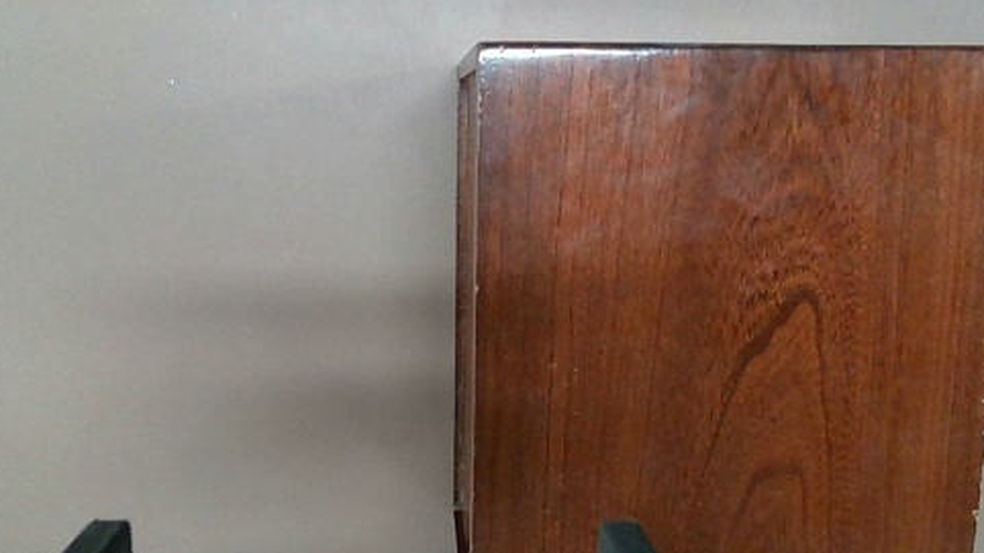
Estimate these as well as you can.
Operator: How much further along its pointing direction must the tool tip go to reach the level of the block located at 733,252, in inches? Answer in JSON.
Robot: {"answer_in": 8}
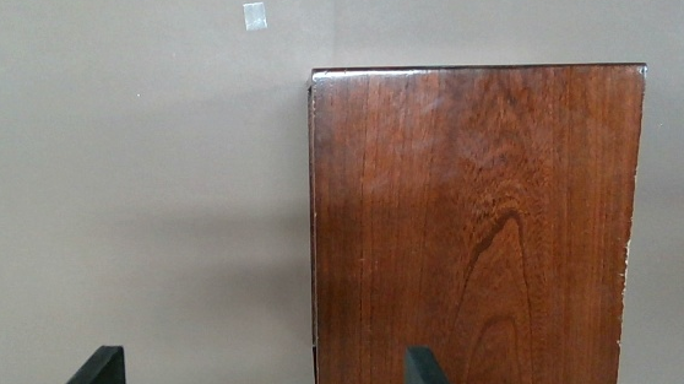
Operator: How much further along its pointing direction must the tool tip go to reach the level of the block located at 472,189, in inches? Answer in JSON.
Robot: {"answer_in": 8}
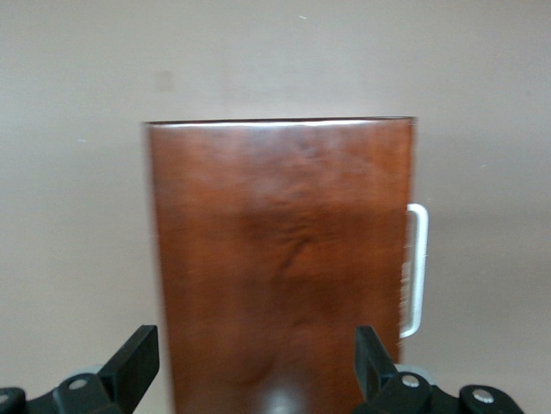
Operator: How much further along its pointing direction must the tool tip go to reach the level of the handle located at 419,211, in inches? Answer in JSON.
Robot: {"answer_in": 10}
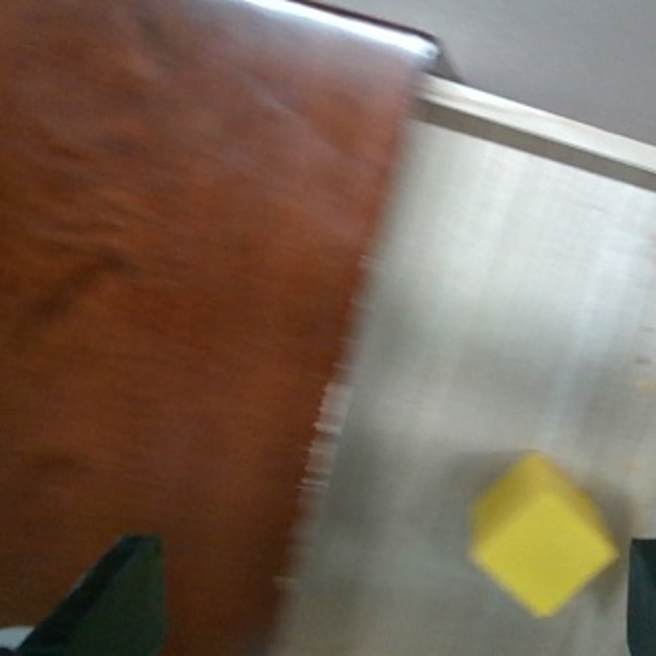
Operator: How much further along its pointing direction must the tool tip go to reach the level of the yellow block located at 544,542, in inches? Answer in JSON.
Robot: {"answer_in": 8}
